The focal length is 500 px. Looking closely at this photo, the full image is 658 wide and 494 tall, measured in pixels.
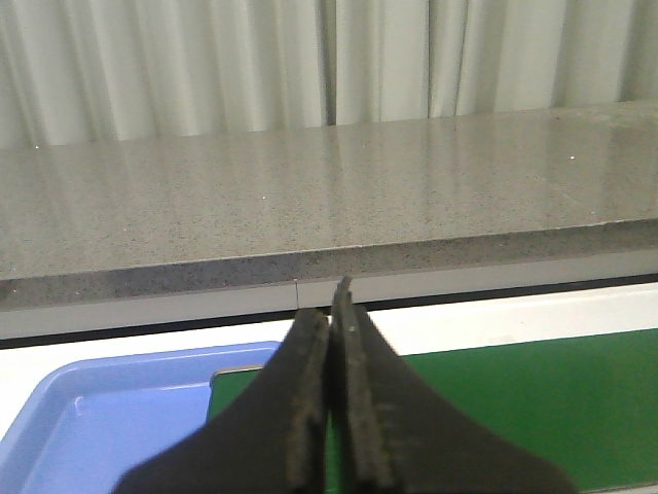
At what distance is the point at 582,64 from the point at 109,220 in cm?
109.5

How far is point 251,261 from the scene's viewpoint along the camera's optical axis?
600 millimetres

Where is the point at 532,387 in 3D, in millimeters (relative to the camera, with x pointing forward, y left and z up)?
(408, -163, -131)

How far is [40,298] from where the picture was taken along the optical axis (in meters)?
0.60

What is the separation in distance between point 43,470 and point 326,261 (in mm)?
343

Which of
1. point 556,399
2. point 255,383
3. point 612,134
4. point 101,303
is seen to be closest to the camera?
point 255,383

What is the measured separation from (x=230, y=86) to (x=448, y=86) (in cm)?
50.1

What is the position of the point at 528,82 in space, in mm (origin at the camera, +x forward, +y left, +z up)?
(1195, -469, 332)

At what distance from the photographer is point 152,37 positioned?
110.2 cm

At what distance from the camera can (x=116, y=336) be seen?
63.5cm

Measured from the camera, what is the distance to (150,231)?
0.69 m

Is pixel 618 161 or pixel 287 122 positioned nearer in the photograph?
pixel 618 161

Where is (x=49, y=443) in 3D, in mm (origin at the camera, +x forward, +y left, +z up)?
(475, 262, -205)

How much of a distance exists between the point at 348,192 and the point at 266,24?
0.52m

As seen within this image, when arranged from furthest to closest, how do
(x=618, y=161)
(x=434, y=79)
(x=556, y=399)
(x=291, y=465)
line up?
(x=434, y=79) → (x=618, y=161) → (x=556, y=399) → (x=291, y=465)

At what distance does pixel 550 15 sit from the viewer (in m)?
1.11

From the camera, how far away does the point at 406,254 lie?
0.61m

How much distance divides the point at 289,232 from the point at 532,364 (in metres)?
0.34

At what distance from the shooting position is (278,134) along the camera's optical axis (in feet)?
3.77

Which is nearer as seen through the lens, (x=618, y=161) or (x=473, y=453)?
(x=473, y=453)

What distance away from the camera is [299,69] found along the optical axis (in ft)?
3.71

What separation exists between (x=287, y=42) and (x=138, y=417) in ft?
2.82

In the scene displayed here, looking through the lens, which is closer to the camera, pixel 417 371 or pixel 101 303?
pixel 417 371
